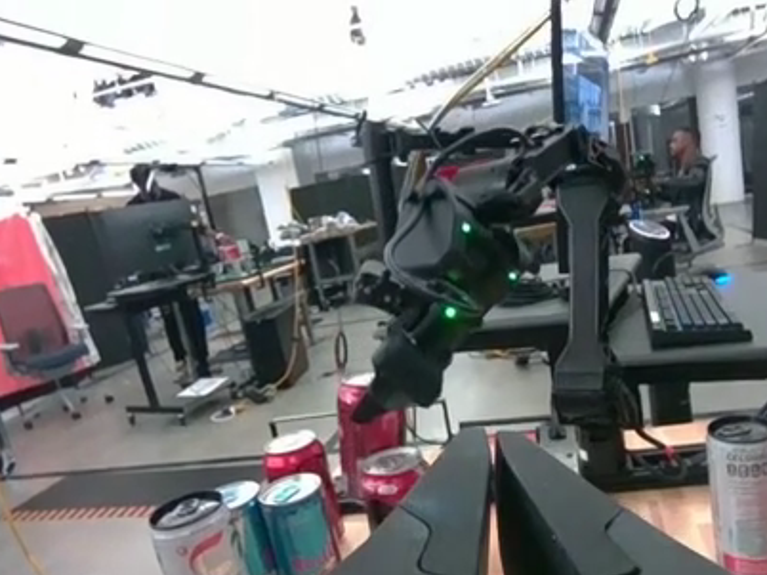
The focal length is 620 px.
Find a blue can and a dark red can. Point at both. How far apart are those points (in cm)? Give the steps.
Blue can: pixel (290, 501), depth ≈ 48.8 cm
Dark red can: pixel (393, 468), depth ≈ 53.9 cm
Difference across the image ≈ 8.0 cm
Depth difference = 53.9 - 48.8 = 5.1 cm
Distance = sqrt(difference across the image^2 + depth difference^2) = sqrt(8.0^2 + 5.1^2) = 9.5 cm
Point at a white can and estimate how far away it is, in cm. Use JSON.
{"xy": [741, 444], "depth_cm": 49.8}
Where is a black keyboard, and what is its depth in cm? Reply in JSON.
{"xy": [689, 319], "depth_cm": 107.1}
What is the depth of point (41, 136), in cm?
506.5
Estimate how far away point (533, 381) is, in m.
3.732
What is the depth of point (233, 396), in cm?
450.8
